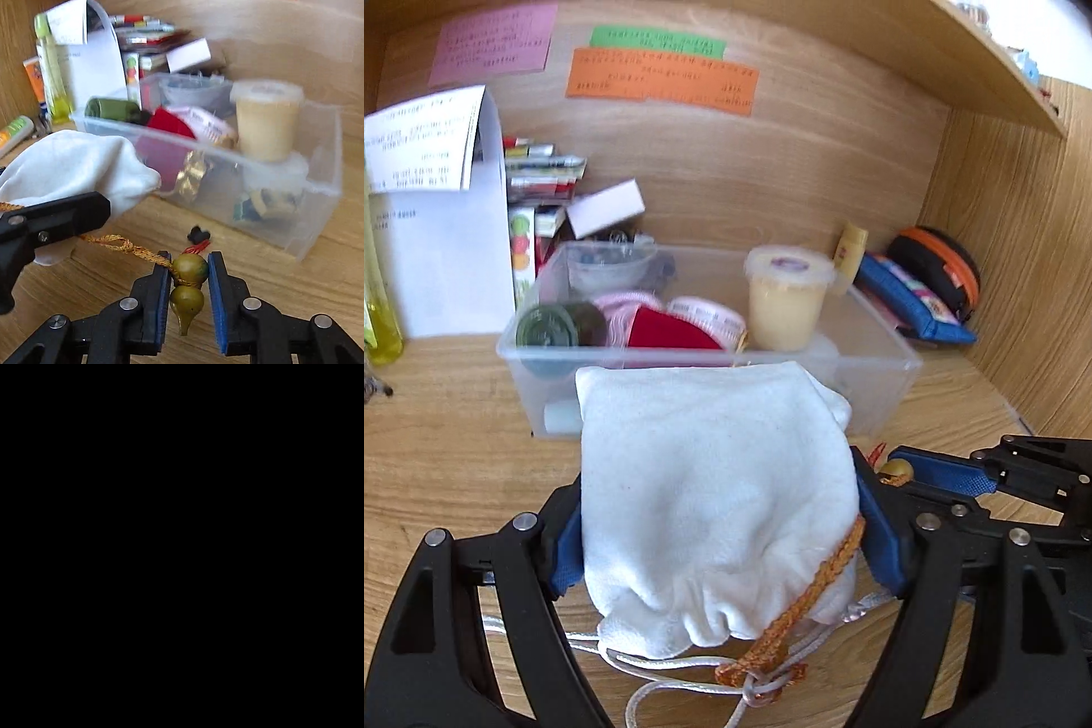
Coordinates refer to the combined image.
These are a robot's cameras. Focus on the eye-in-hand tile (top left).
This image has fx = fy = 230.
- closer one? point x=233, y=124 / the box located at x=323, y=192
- The box located at x=323, y=192 sits closer.
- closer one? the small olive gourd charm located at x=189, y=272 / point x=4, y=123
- The small olive gourd charm located at x=189, y=272 sits closer.
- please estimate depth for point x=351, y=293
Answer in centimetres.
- 13.5 centimetres, roughly.
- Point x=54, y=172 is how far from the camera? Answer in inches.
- I'd estimate 4.3 inches.
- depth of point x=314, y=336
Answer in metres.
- The depth is 0.052 metres.
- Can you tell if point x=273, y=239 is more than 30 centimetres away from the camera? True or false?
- false
